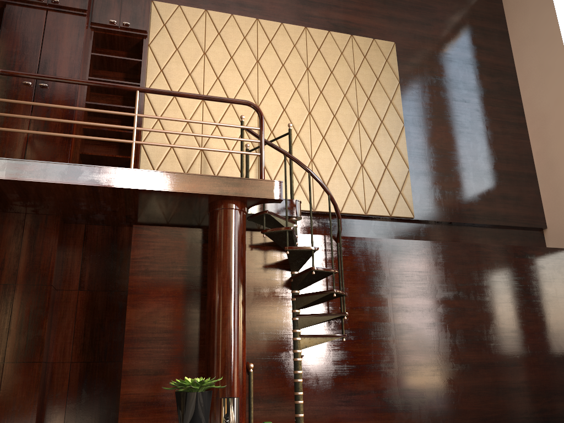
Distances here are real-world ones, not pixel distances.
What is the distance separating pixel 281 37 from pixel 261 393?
3.98 meters

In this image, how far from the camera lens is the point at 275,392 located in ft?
13.0

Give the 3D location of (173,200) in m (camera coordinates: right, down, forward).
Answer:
(-0.88, -0.09, 3.95)

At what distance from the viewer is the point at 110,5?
4.94 metres

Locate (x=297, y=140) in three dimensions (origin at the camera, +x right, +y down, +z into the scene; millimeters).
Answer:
(174, -784, 5410)

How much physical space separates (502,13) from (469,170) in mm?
2702

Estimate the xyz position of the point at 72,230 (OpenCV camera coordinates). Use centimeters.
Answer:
(-191, 17, 446)

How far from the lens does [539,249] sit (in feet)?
16.9

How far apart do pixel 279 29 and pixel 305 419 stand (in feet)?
14.0

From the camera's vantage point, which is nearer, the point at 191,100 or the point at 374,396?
the point at 374,396

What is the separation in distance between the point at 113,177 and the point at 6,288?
52.9 inches

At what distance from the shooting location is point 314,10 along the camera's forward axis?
20.0 ft

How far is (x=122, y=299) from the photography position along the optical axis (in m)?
4.40

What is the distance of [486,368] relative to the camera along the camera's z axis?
180 inches

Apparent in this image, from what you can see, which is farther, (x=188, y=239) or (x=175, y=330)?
(x=188, y=239)

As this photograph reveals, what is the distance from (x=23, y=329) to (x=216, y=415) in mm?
1727

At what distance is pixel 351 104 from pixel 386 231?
1.55 m

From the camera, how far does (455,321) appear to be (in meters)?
4.63

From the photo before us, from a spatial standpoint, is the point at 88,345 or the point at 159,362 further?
the point at 88,345

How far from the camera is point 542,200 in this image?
6.15 meters

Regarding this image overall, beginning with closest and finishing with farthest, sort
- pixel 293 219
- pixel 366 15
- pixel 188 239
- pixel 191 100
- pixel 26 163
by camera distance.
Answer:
pixel 26 163
pixel 188 239
pixel 293 219
pixel 191 100
pixel 366 15

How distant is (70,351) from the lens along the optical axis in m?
4.16

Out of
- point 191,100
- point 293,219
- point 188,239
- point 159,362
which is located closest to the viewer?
point 159,362
